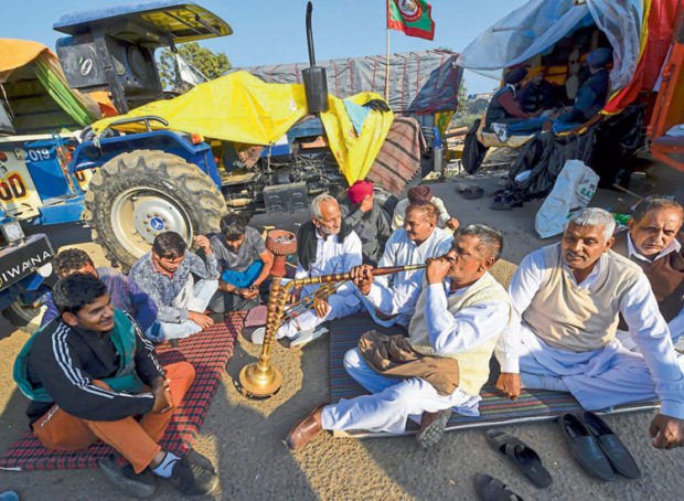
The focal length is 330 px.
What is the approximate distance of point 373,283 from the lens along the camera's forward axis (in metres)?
2.52

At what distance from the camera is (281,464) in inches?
74.8

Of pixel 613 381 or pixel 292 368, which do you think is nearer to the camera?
pixel 613 381

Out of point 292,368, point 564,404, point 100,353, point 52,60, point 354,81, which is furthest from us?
point 354,81

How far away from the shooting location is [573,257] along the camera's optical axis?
74.4 inches

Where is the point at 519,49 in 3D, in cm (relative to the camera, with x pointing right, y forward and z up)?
(377, 702, 429)

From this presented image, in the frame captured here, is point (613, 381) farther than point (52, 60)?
No

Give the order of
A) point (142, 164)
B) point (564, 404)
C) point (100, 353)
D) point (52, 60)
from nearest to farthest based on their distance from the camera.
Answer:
point (100, 353) → point (564, 404) → point (142, 164) → point (52, 60)

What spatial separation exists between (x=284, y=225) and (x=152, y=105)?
2.52 metres

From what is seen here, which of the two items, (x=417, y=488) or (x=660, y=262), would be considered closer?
(x=417, y=488)

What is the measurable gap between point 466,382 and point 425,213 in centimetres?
122

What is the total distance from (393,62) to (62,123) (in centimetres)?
941

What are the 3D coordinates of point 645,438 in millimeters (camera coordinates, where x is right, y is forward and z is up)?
(1772, 1922, -1097)

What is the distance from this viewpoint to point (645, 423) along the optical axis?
2010 mm

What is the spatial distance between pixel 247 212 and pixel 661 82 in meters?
5.75

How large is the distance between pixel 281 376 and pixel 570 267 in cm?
206

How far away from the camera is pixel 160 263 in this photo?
271cm

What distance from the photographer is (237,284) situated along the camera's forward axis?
3393 millimetres

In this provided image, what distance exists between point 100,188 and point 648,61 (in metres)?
7.17

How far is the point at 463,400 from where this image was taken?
190cm

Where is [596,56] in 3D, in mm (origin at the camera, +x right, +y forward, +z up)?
(4155, 5387, 3164)

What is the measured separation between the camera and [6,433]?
2217mm

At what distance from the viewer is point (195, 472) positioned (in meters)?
1.76
